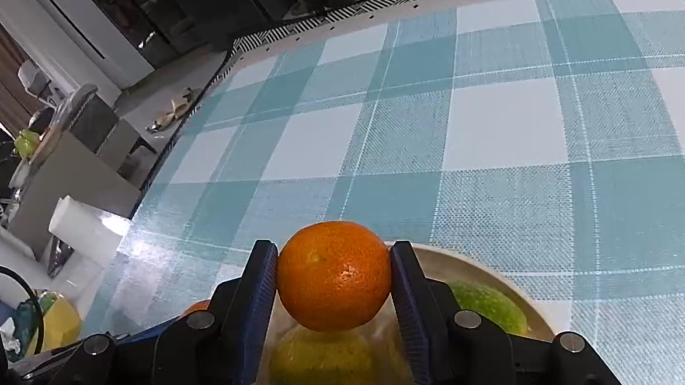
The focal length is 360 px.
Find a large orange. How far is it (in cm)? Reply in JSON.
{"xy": [333, 268], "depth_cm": 10.6}
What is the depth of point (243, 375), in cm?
6.4
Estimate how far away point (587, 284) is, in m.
0.127
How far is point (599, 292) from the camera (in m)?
0.121
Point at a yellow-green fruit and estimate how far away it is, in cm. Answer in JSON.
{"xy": [323, 375], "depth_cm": 11.8}
